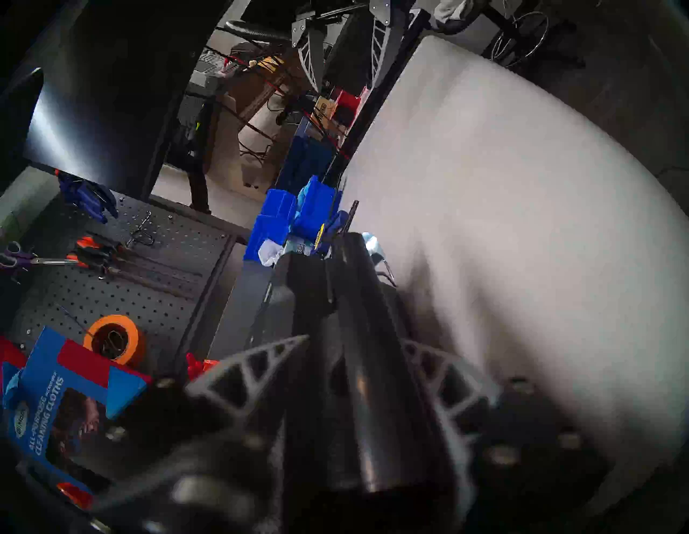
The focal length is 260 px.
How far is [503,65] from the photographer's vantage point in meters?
1.366

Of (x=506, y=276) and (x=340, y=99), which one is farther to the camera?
(x=340, y=99)

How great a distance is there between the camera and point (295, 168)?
862 millimetres

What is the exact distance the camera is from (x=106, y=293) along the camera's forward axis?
0.496 meters

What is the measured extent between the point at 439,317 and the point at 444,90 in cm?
27.6

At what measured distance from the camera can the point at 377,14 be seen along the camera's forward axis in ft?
0.719

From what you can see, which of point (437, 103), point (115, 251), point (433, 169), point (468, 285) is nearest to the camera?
point (468, 285)

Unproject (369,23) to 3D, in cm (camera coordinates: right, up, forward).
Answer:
(6.9, 65.3, 59.7)

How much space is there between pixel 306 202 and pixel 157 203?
0.463 m

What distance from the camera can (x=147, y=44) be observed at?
1.223 ft

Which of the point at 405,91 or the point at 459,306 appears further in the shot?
the point at 405,91

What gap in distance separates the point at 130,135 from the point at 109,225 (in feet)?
0.920

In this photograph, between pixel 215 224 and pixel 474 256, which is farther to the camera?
pixel 215 224

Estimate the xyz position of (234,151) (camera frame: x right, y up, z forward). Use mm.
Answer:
(-382, 407, 871)

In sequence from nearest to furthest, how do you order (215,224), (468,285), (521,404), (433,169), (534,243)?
(521,404), (534,243), (468,285), (433,169), (215,224)

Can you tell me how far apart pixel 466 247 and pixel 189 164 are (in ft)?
2.210

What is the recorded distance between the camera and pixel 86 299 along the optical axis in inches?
18.35

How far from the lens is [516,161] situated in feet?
0.523

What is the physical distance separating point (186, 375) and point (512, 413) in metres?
0.589

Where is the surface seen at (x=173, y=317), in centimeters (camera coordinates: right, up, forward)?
(-37.8, -10.9, 54.4)

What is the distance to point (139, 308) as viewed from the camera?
517mm

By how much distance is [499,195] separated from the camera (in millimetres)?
165

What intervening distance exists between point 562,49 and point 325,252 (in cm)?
179.7
